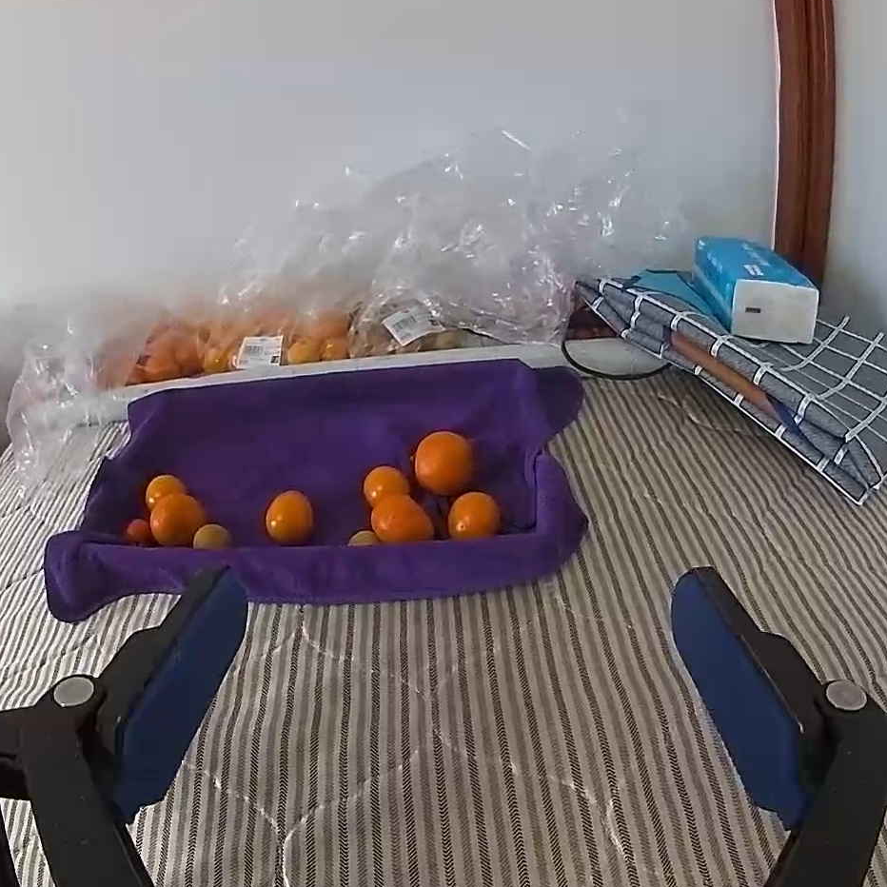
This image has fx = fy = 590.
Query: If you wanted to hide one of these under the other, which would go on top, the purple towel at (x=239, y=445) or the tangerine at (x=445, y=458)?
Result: the purple towel
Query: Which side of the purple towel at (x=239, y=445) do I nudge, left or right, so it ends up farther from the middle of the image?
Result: right
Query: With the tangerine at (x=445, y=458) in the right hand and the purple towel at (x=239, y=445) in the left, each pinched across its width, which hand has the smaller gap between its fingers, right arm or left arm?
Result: right arm
